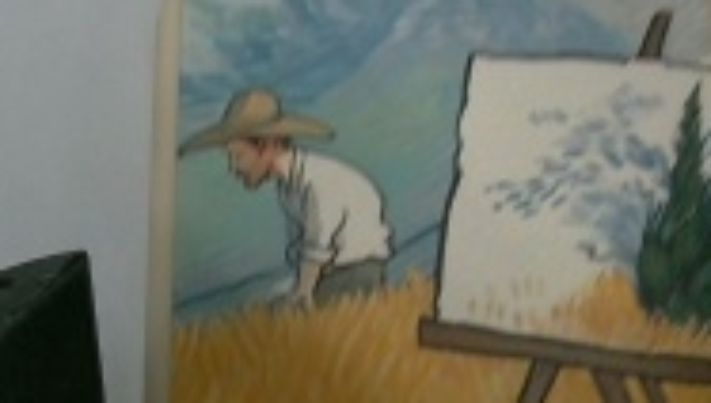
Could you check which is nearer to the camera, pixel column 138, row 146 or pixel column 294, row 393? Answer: Pixel column 294, row 393.
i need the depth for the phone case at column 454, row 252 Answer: 9.0 cm.
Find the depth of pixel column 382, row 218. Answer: 9.2 cm.
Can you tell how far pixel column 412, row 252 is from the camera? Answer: 9.0 cm.
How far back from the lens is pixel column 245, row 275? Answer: 9.1 cm.
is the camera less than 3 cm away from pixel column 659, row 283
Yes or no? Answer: No.
